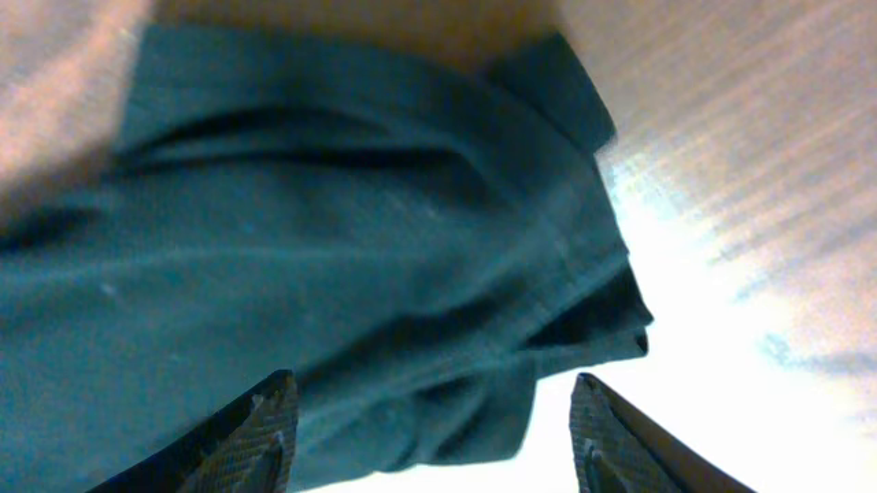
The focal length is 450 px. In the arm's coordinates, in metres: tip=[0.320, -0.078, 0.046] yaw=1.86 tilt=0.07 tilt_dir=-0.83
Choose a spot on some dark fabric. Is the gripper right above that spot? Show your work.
Dark fabric: pixel (343, 226)
Going straight down, the gripper lands at: (444, 295)
Gap right in the image ≈ -0.029 m
Gap up in the image ≈ 0.023 m
Image right, in the arm's axes = (cos(yaw), sin(yaw)) = (cos(1.86), sin(1.86)) = (-0.285, 0.958)
Image up, in the arm's axes = (-sin(yaw), cos(yaw)) = (-0.958, -0.285)
Move = gap right * image right + gap up * image up = -0.029 * (-0.285, 0.958) + 0.023 * (-0.958, -0.285) = (-0.014, -0.034) m
New position = tip + move = (0.320, -0.078) + (-0.014, -0.034) = (0.306, -0.112) m
Distance to move = sqrt((-0.014)^2 + (-0.034)^2) = 0.037 m
Lined up (within 0.02 m)? 0.037 >= 0.02, so no
